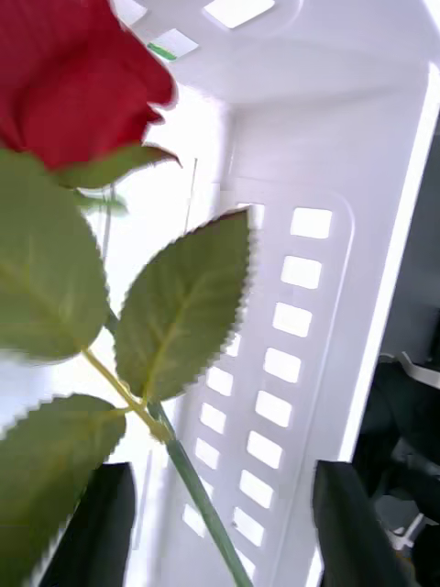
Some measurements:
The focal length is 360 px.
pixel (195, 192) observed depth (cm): 20.9
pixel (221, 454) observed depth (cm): 22.0
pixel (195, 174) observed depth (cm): 20.6
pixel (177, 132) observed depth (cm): 19.2
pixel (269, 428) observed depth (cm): 19.7
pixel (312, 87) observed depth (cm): 16.5
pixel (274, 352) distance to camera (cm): 19.4
